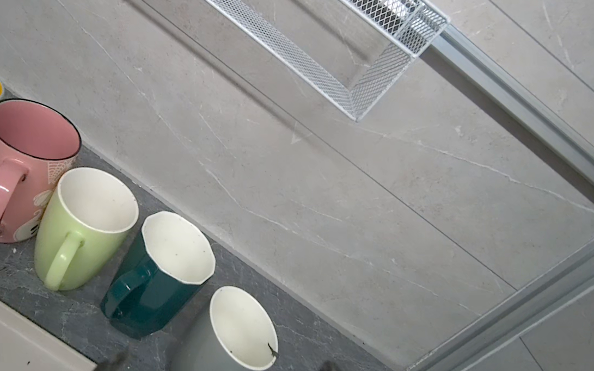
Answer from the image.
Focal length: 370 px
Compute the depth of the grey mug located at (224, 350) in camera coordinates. 0.324 metres
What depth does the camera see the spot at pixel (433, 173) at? 0.603 metres
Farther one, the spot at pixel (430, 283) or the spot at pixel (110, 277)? the spot at pixel (430, 283)
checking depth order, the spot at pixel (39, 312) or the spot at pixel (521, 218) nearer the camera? the spot at pixel (39, 312)
